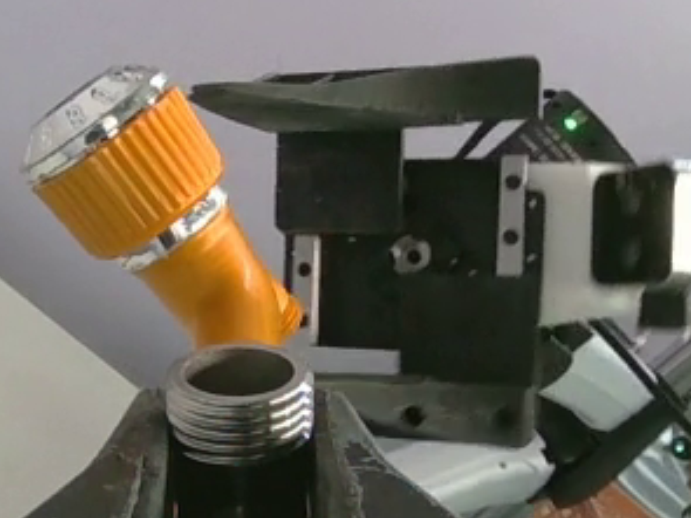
**Range to the grey metal threaded pipe fitting at (242, 404) (metres)?**
0.12 m from the camera.

**Estimate the true distance between the grey metal threaded pipe fitting at (242, 404) and pixel (640, 179). (in metres)**
It comes to 0.23 m.

**Which is nearer to the camera, would you say: pixel (268, 469) or pixel (640, 179)?**
Pixel (268, 469), it seems.

**For pixel (50, 357) and pixel (553, 266), whose distance to the camera is larger?**
The more distant is pixel (50, 357).

